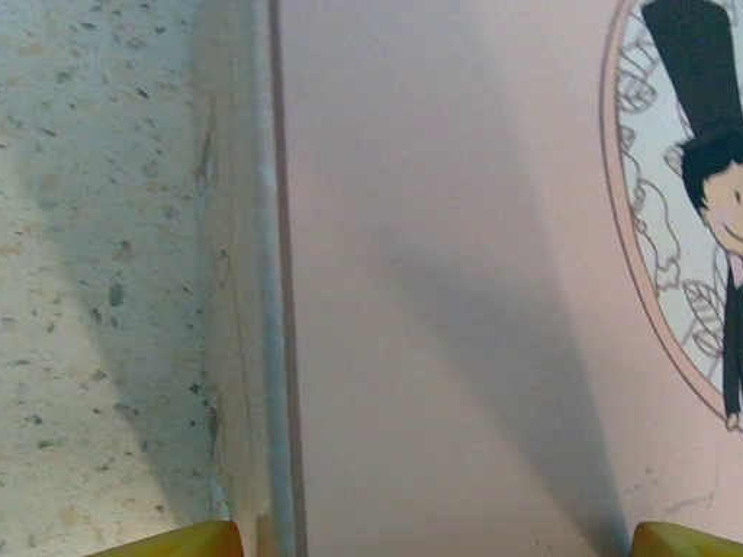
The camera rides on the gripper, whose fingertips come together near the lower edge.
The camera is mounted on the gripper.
Operator: Is the lid at <470, 290> at a distance of less than 0.02 meters from the tips of the gripper fingers? Yes or no?
Robot: No
